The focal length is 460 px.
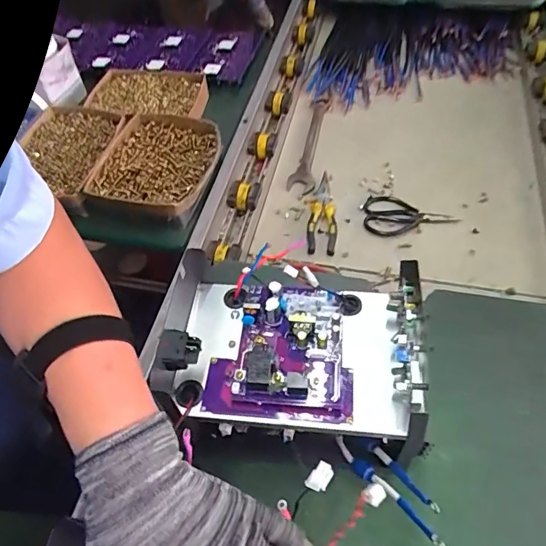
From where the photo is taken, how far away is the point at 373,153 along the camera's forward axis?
0.95 m

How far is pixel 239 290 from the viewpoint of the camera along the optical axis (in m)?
0.50

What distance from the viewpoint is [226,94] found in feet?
3.06

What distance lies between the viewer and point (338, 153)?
3.183ft

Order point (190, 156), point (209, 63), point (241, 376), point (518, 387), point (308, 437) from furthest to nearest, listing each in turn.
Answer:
point (209, 63) → point (190, 156) → point (518, 387) → point (308, 437) → point (241, 376)

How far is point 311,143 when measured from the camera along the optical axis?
37.09 inches

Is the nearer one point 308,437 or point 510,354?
point 308,437

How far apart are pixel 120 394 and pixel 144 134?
61.0 centimetres

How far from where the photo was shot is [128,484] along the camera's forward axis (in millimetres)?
286

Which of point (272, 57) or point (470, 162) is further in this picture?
point (272, 57)

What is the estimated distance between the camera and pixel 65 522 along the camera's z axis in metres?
0.32

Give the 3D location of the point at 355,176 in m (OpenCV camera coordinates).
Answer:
(0.163, -0.192, 0.921)

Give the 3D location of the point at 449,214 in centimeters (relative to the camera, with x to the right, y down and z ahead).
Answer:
(31.4, -10.5, 82.3)

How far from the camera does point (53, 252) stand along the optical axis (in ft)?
1.18

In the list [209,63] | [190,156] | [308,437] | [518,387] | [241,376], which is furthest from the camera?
[209,63]

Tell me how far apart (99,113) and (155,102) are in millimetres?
105

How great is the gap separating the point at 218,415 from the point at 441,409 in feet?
0.93

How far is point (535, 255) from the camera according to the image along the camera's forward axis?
755 millimetres

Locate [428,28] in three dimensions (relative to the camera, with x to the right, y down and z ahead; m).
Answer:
(0.370, -0.583, 1.104)

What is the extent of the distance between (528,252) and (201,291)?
1.852ft

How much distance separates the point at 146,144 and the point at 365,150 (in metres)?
0.44

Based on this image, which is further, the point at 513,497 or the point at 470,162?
the point at 470,162

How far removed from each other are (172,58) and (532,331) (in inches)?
34.24
